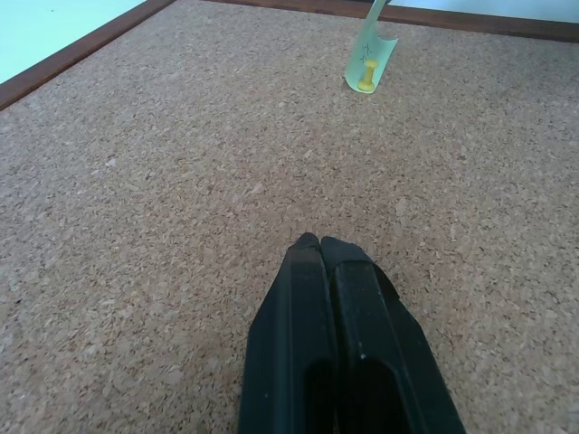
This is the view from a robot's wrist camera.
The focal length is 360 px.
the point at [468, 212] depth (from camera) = 0.116 m
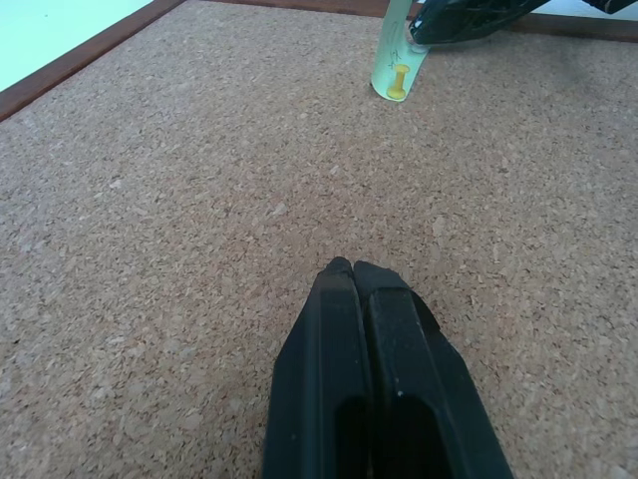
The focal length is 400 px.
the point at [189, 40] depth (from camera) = 0.213 m
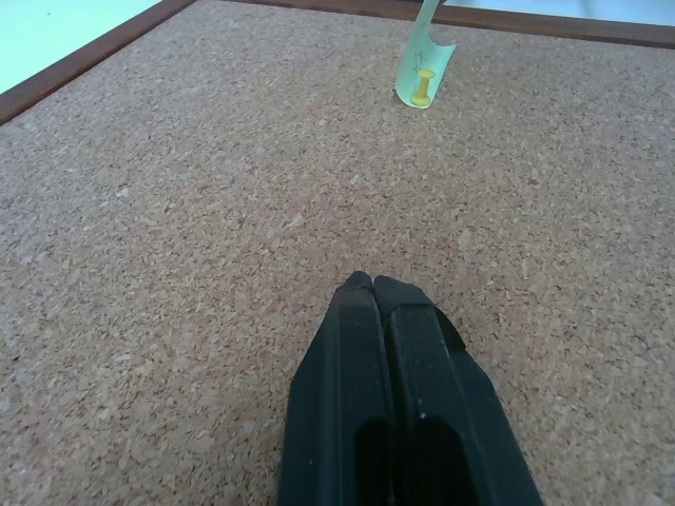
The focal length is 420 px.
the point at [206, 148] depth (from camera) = 0.153 m
